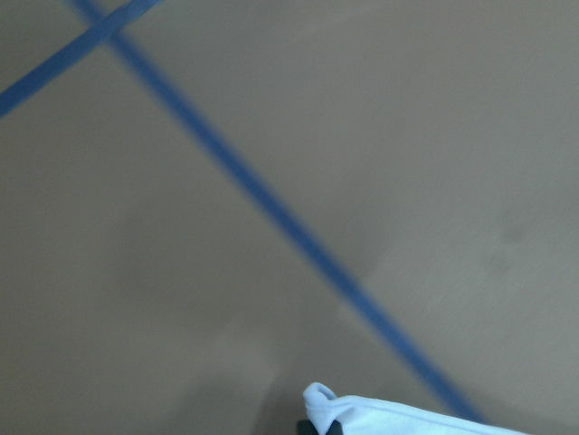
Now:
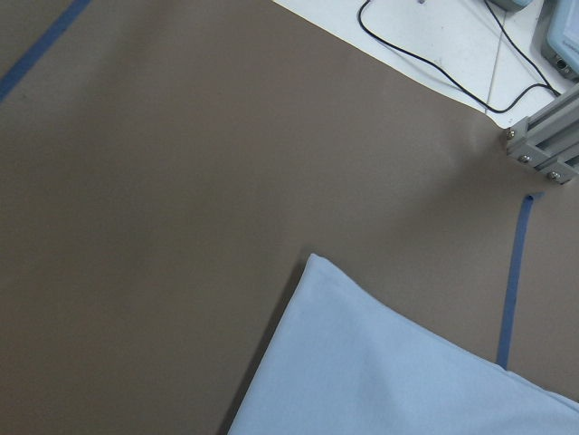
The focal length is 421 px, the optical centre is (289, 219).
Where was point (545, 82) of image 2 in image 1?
out of view
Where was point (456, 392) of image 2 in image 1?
out of view
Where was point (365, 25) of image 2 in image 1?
out of view
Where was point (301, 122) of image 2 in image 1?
out of view
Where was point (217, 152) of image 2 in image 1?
out of view
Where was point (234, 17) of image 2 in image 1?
out of view
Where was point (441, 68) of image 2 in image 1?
out of view
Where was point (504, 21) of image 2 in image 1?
out of view
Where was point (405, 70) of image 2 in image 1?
out of view
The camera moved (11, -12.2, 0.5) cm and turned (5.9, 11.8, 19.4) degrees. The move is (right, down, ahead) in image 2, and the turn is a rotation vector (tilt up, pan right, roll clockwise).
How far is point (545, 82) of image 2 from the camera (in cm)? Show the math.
In image 1: out of view, so can't triangulate
Estimated depth ~ 62.2 cm
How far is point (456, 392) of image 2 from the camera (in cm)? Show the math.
In image 1: out of view, so can't triangulate
Estimated depth ~ 29.5 cm
